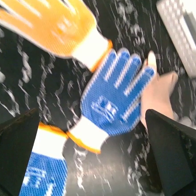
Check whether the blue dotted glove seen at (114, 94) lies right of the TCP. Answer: yes
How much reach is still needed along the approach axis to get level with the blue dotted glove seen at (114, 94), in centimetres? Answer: 14.5 centimetres
